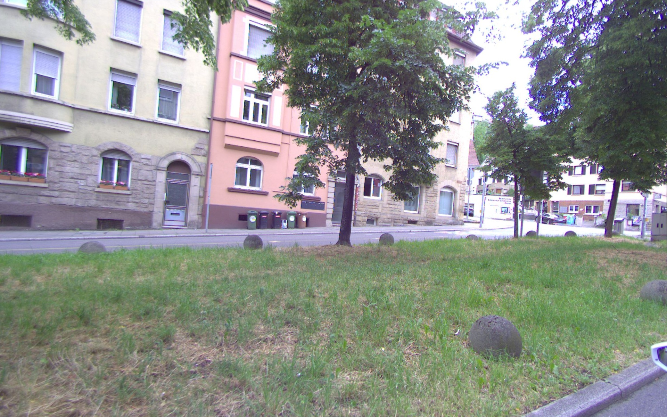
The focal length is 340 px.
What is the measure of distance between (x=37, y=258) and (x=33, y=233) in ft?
27.3

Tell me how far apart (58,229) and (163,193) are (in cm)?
413

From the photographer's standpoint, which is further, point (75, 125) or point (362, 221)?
point (362, 221)

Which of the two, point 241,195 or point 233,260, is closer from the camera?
point 233,260

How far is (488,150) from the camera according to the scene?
1388 centimetres

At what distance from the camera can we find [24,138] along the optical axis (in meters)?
13.6

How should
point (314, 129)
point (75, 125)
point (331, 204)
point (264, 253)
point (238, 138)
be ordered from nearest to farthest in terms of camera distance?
point (264, 253), point (314, 129), point (75, 125), point (238, 138), point (331, 204)

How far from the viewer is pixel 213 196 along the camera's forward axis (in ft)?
56.2

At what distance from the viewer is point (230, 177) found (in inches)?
690

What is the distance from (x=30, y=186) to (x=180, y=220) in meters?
5.67

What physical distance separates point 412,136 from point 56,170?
1441 cm

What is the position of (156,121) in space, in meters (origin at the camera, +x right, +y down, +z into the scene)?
(-8.28, -3.95, 15.80)

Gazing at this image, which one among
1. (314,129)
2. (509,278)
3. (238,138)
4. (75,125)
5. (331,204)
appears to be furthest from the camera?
(331,204)

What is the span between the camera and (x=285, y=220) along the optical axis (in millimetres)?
18471

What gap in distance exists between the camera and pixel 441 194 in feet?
86.1

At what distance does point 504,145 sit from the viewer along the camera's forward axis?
41.7ft

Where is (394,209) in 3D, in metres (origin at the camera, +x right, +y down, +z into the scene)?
(3.94, -0.09, 23.02)

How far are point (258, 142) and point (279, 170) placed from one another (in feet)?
6.08

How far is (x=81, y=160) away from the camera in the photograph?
47.3 feet

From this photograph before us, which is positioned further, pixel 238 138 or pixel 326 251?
pixel 238 138

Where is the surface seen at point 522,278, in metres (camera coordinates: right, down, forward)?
(3.18, 1.10, 5.82)

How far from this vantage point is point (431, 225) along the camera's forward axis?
22.2 metres

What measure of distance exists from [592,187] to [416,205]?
43.7m
